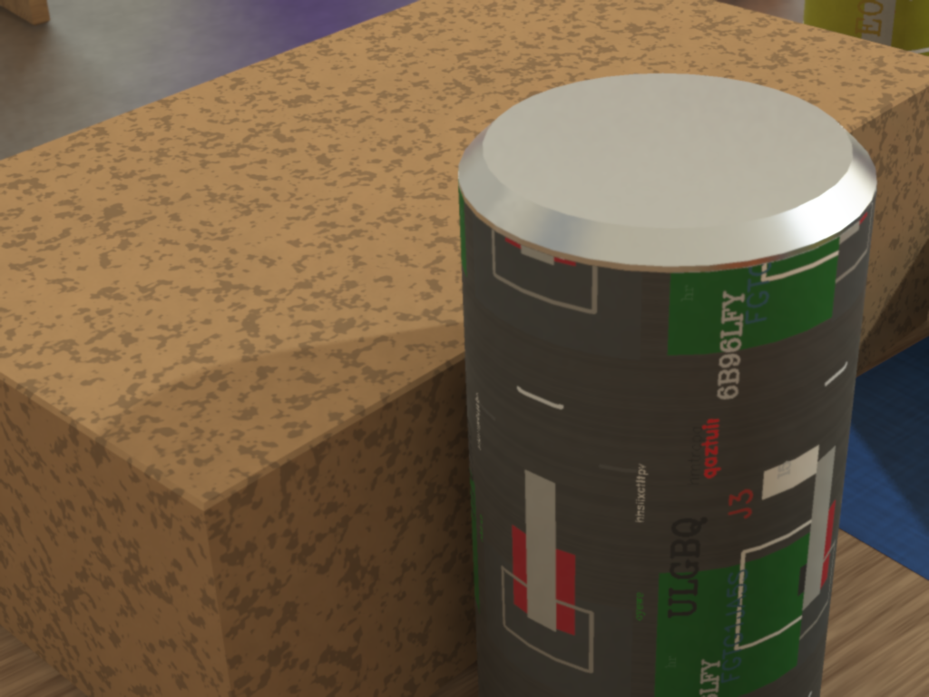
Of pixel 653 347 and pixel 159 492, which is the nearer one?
pixel 653 347

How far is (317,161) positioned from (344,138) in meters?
0.014

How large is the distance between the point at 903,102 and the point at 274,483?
197mm

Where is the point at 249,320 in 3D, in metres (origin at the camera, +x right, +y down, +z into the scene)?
(-0.041, -0.005, 0.303)

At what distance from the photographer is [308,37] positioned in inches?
98.51

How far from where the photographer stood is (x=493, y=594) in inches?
11.12

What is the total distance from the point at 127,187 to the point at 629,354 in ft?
0.520

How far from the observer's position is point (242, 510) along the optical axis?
0.856 ft

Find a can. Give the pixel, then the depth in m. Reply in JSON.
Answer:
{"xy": [660, 385], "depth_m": 0.238}

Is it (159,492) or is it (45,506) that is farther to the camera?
(45,506)

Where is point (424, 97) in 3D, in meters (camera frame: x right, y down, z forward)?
(-0.010, -0.061, 0.391)

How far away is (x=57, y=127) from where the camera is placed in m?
2.238

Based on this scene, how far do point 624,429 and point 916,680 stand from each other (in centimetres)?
11.6

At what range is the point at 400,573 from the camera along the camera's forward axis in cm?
29.9

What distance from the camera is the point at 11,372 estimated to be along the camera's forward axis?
0.951 feet

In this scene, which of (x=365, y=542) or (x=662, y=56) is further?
(x=662, y=56)

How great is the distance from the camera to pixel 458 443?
0.298m

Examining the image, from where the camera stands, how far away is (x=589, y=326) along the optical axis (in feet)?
0.773
